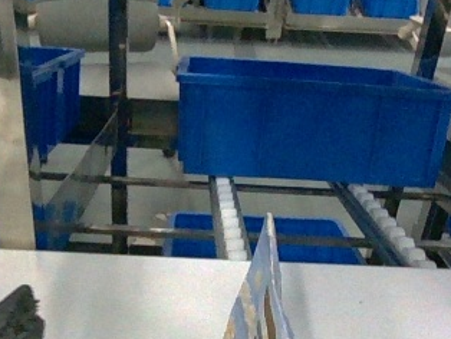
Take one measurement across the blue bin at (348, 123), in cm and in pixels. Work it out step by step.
Real size: about 44.0 cm
Opposite edges: (178, 114), (445, 129)
Size in the image = sqrt((445 - 178)^2 + (129 - 114)^2) = 267 px
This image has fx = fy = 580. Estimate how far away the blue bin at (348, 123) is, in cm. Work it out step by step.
Depth = focal length * real size / size in the image = 580 * 44.0 / 267 = 95.6 cm
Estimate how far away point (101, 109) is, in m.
1.235
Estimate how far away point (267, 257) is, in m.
0.341
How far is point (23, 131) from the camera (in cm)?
49.6
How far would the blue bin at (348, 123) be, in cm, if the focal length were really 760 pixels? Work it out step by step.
Depth = focal length * real size / size in the image = 760 * 44.0 / 267 = 125.2 cm
